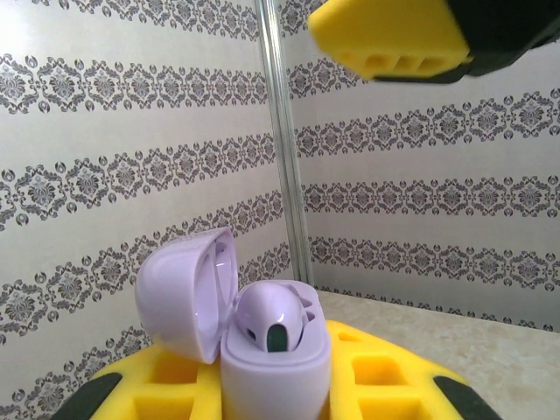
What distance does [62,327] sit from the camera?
0.46 metres

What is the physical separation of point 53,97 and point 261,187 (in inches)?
17.18

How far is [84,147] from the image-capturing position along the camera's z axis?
0.48 m

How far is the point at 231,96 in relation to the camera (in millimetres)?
707

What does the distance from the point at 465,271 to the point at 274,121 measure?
0.52 m

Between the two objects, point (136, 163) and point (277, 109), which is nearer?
point (136, 163)

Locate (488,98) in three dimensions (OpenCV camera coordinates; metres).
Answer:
(0.358, -0.191, 0.568)

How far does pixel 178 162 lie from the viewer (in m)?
0.61

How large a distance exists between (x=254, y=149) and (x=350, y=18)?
2.088ft

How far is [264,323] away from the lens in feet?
0.19

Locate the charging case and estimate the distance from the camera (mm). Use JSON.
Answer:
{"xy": [277, 381], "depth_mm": 54}

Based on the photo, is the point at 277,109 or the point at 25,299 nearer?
the point at 25,299

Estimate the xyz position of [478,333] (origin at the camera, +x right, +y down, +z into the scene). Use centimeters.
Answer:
(33.7, 20.0, 56.3)

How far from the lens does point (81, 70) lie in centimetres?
47.8

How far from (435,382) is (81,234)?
0.52 metres

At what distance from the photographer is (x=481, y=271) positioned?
25.37 inches

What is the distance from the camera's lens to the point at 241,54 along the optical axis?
2.386 ft

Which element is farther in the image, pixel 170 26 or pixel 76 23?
pixel 170 26
